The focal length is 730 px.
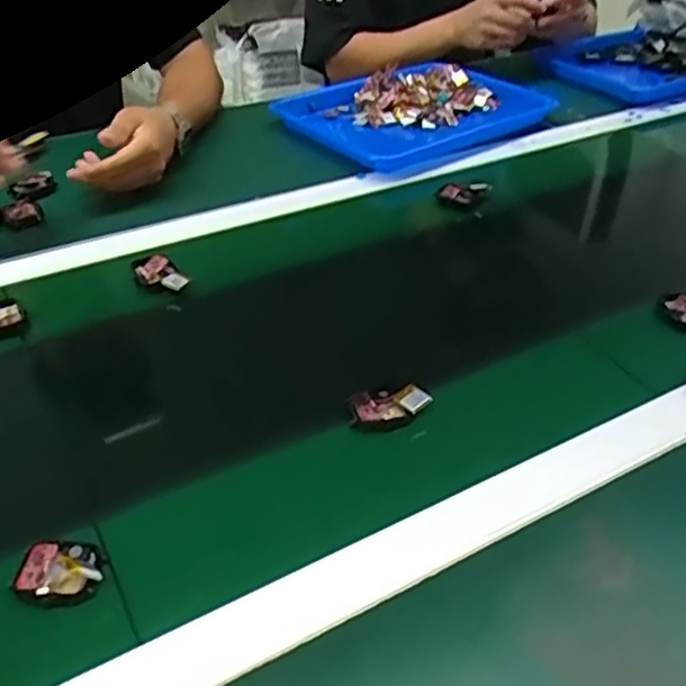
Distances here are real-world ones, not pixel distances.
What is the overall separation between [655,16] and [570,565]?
47.26 inches

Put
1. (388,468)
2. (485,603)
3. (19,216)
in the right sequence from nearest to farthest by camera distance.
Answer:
1. (485,603)
2. (388,468)
3. (19,216)

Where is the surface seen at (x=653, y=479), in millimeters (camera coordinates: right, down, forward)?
(206, 91, 482)

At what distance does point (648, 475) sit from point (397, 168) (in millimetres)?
492

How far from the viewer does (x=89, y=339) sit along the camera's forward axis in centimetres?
111.7

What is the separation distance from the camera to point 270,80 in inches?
89.39

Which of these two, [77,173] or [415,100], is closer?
[77,173]

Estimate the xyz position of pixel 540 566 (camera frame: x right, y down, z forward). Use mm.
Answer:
(118, 133, 434)

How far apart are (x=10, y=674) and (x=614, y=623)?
0.334 m

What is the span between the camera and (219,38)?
7.508ft

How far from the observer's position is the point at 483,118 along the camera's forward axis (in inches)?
39.08

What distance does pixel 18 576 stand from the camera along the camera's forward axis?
41.2cm

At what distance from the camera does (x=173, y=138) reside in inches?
32.22

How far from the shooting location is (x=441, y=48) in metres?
1.137

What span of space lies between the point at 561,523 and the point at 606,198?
81.66 inches

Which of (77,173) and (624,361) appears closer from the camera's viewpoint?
(624,361)

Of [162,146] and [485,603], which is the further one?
[162,146]

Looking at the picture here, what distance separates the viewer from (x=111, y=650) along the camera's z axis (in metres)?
0.420

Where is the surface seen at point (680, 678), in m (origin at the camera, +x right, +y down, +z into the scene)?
(0.178, 0.177, 0.382)

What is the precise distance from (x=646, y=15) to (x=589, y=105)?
0.332 metres

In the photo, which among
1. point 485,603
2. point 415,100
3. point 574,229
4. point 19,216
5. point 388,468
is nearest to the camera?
point 485,603

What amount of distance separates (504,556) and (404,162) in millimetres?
544

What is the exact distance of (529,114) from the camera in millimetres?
969
